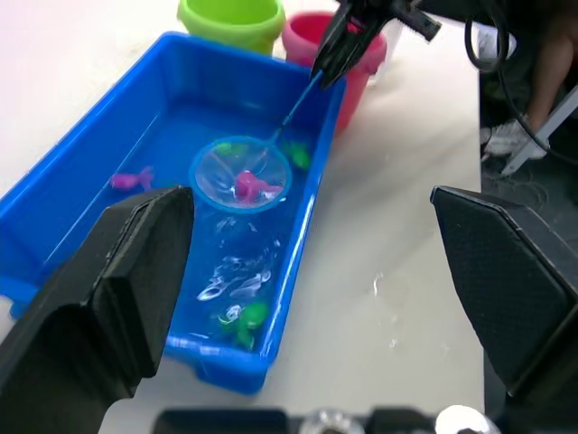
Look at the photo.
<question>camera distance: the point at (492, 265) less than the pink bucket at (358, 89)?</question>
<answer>Yep.</answer>
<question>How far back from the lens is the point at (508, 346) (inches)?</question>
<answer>About 3 in.</answer>
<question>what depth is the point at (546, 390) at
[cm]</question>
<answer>About 6 cm.</answer>
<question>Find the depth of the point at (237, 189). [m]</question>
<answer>About 0.28 m.</answer>
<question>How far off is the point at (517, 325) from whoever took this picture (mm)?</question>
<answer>About 65 mm.</answer>
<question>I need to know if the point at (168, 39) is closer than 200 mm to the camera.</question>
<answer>Nope.</answer>
